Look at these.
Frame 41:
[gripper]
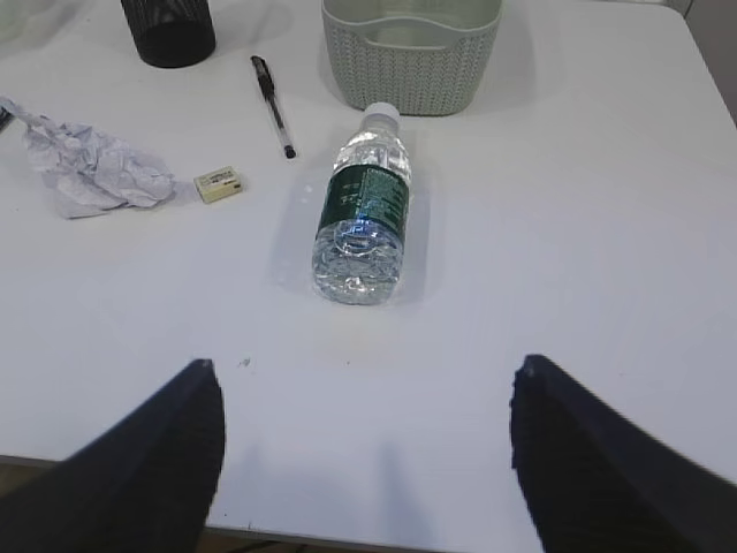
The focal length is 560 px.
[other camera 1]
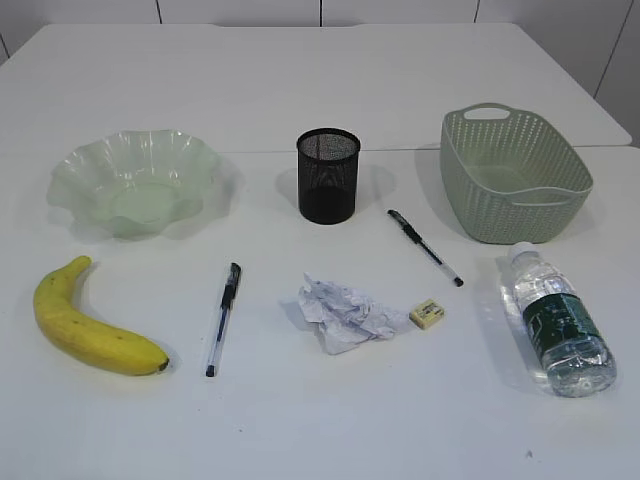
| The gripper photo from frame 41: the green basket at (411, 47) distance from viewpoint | 45 centimeters |
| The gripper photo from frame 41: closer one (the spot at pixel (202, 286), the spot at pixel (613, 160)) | the spot at pixel (202, 286) |
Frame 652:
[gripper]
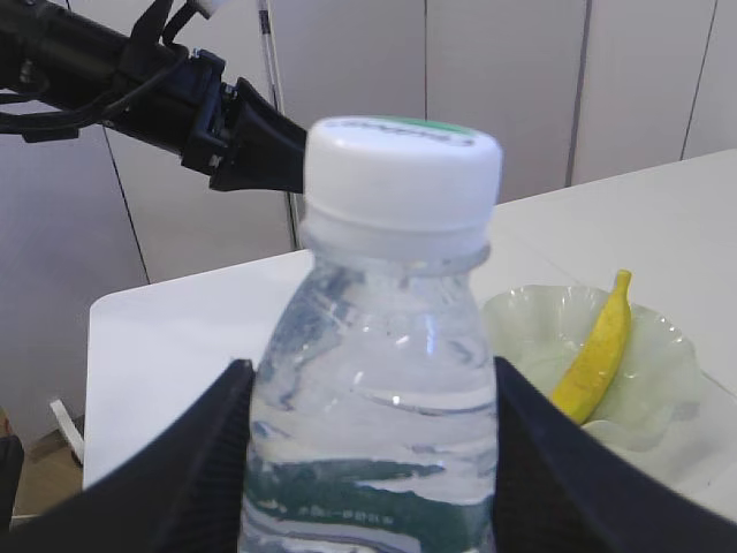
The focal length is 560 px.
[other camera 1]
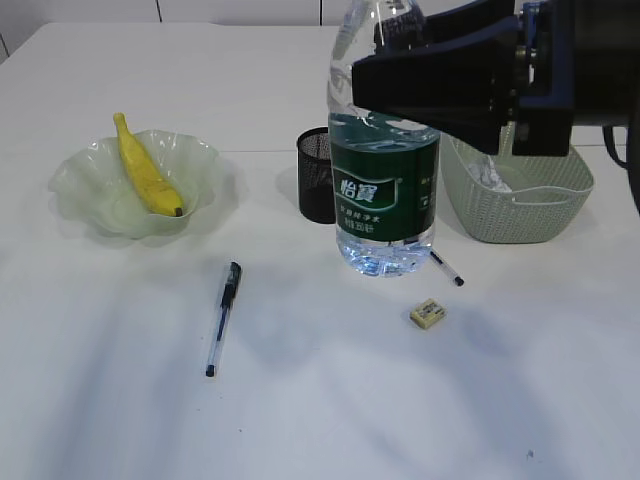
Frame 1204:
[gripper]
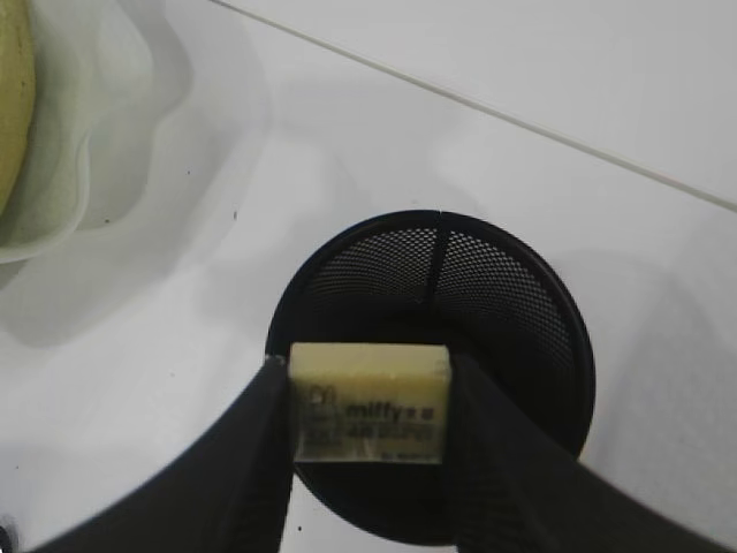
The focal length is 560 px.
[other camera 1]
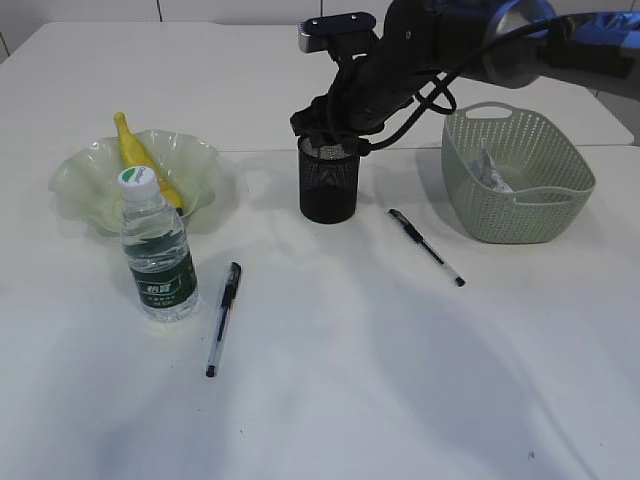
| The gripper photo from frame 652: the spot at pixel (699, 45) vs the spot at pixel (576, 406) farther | the spot at pixel (699, 45) |
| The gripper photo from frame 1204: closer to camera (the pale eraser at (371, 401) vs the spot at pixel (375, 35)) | the pale eraser at (371, 401) |
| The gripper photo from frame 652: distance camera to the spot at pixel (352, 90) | 137 centimeters |
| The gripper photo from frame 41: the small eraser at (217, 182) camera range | 45 centimeters |
